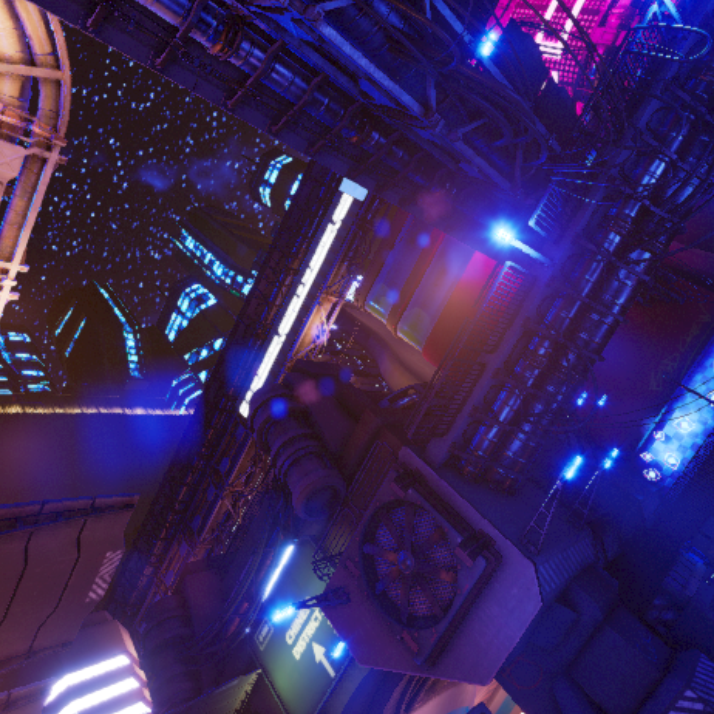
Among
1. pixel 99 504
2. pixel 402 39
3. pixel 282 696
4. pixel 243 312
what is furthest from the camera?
pixel 243 312

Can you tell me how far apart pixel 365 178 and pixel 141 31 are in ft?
27.1

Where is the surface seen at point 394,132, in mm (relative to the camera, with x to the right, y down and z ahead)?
(1349, -7956, 16715)

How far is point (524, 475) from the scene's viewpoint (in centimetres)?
1827

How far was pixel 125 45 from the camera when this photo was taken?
10.5 m

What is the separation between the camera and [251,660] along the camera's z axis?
29.4m

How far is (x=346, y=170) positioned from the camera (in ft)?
53.3

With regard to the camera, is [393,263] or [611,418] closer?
[611,418]

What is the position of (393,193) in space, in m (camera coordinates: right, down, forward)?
(1.39, -6.22, 18.18)

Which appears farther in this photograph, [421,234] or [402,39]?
[421,234]

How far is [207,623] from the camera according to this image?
111 ft

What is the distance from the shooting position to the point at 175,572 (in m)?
60.1

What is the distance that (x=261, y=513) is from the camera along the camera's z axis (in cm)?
3419

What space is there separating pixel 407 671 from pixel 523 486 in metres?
7.68

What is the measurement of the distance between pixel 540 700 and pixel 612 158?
19.2m

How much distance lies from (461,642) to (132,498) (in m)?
11.4

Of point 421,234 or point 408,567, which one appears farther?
point 421,234

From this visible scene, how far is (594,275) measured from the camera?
1577 cm

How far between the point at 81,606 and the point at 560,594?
13.7 m

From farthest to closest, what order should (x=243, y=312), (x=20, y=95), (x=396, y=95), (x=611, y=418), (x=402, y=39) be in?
(x=243, y=312)
(x=611, y=418)
(x=20, y=95)
(x=396, y=95)
(x=402, y=39)

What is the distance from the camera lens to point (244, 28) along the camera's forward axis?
36.7 feet

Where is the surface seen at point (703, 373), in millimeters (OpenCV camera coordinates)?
(20279, 823, 28856)

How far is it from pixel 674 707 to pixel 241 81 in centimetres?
2092
